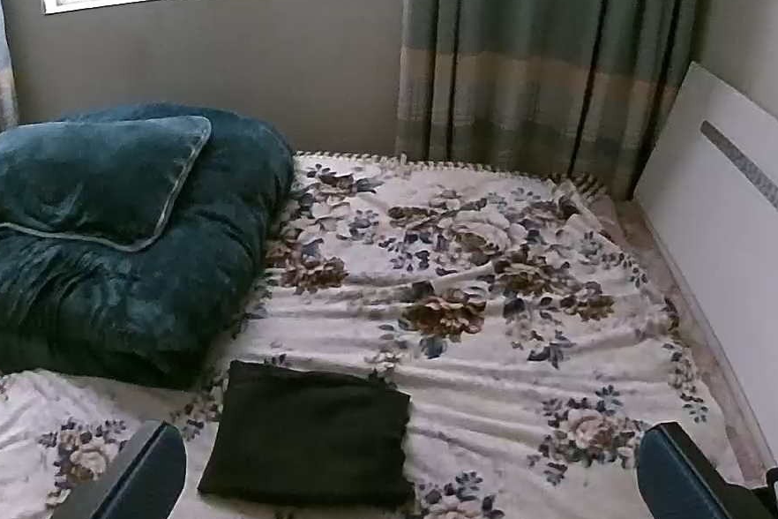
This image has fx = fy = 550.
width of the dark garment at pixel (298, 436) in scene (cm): 30.7
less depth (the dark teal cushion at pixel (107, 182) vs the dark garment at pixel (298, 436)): dark garment
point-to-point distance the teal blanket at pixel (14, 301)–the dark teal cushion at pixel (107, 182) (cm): 34.1
